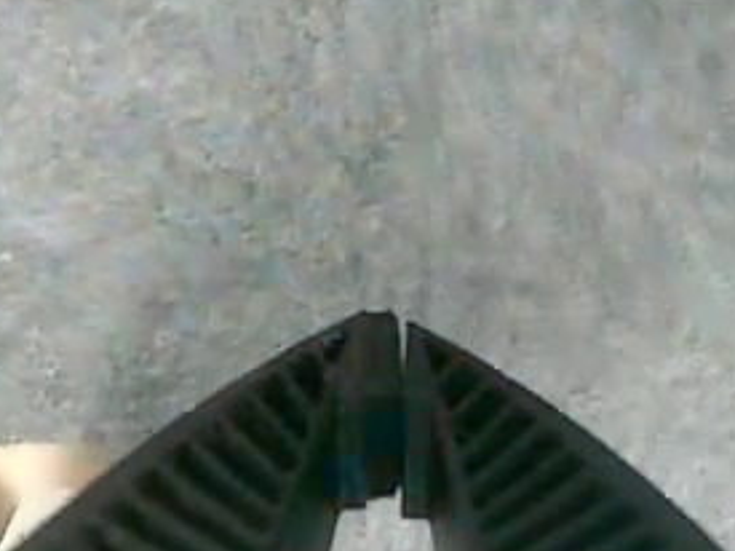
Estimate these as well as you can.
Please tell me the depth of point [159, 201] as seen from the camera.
0.234 m
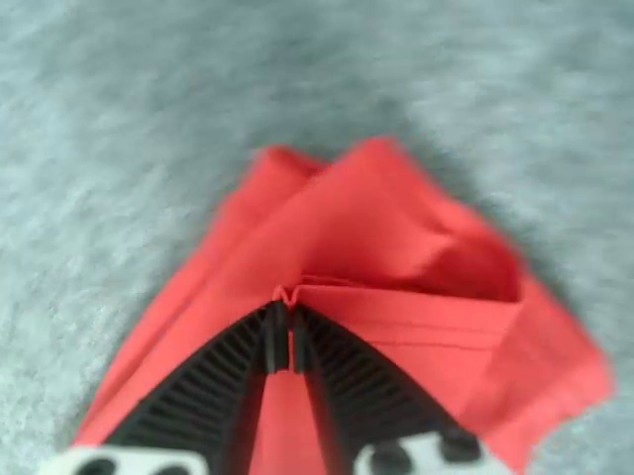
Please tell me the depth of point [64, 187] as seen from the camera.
0.153 m
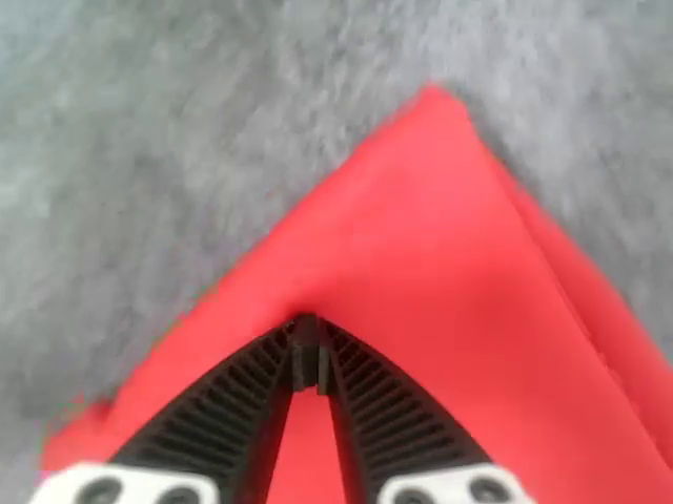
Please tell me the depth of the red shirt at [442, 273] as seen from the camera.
0.129 m
